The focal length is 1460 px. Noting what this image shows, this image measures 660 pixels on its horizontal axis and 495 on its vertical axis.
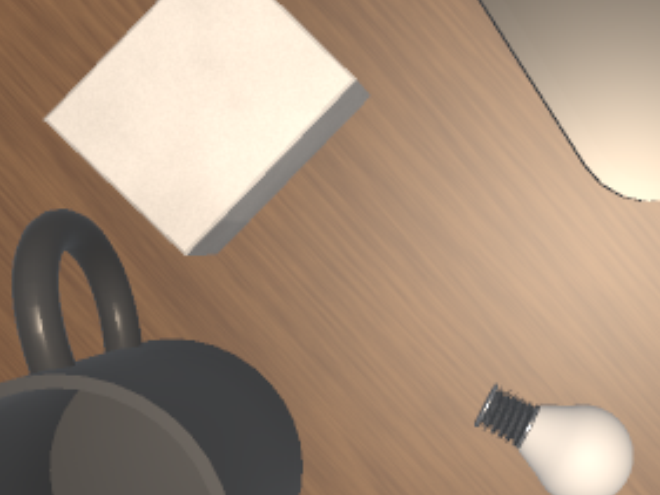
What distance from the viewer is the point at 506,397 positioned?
398mm

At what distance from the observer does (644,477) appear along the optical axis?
1.345 ft

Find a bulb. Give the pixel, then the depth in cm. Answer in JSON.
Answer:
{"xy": [564, 444], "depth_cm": 38.7}

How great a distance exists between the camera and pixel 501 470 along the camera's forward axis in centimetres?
41.4

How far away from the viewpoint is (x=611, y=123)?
40.8 cm
